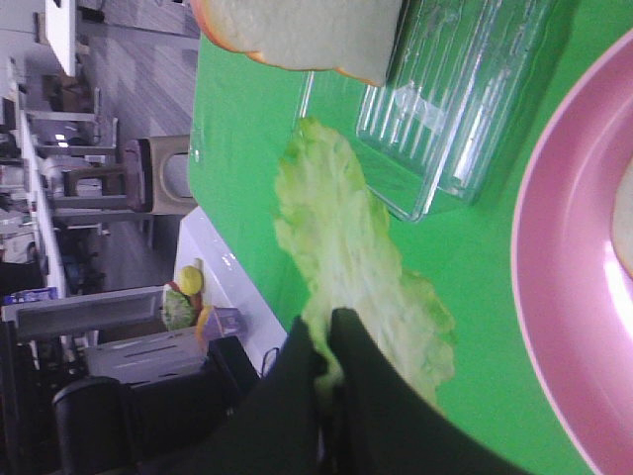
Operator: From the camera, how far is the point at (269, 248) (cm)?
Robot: Close to 49.3 centimeters.
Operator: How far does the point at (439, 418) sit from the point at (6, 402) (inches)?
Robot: ~40.2 inches
